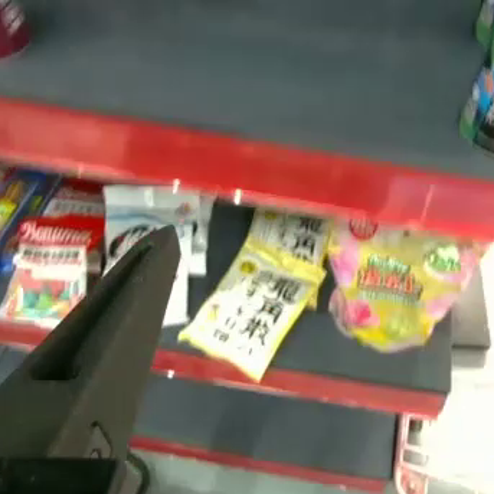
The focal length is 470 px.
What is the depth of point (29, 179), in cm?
75.7
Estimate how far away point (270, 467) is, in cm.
98.9
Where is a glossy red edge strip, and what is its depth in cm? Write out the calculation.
Position in the image: (87, 144)
Endpoints: (239, 199), (249, 141)
Size in pixels = sqrt((249 - 239)**2 + (199 - 141)**2) = 59 px
True size ~ 4.0 cm
Depth = focal length * true size / size in pixels = 470 * 4.0 / 59 = 31.9 cm
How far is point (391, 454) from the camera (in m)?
0.989
